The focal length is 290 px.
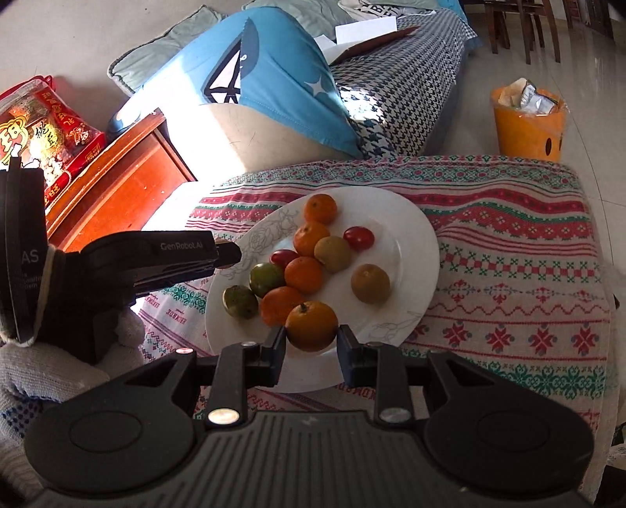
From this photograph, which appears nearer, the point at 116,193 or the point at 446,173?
the point at 446,173

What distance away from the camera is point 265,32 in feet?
0.775

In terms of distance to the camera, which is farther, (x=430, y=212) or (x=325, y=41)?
(x=325, y=41)

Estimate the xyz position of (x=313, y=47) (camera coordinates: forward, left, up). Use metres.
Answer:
(0.263, -0.006, 0.243)

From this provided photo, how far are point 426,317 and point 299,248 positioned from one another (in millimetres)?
117

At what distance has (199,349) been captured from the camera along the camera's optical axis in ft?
0.799

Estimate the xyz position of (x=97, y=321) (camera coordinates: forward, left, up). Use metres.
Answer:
(0.115, 0.105, -0.029)

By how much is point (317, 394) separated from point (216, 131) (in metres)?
0.385

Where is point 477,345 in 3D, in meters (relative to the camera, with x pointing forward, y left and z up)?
(0.149, -0.102, -0.050)

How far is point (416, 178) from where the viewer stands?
0.866 ft

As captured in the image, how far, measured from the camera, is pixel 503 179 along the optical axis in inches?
8.15

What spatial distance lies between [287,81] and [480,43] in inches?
66.86

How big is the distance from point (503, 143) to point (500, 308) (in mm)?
580

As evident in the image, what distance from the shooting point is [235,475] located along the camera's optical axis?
0.039 m

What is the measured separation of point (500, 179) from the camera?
21.0cm

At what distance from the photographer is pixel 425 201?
0.791ft

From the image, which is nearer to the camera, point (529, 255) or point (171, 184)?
point (529, 255)

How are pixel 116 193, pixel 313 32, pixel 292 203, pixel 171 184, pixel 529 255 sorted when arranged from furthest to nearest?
1. pixel 313 32
2. pixel 171 184
3. pixel 116 193
4. pixel 292 203
5. pixel 529 255

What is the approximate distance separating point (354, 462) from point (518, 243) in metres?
0.204

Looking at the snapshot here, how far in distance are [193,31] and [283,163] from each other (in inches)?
28.67

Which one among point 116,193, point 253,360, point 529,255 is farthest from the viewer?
point 116,193

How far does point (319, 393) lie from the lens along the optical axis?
172mm

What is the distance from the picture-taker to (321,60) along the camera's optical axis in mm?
279
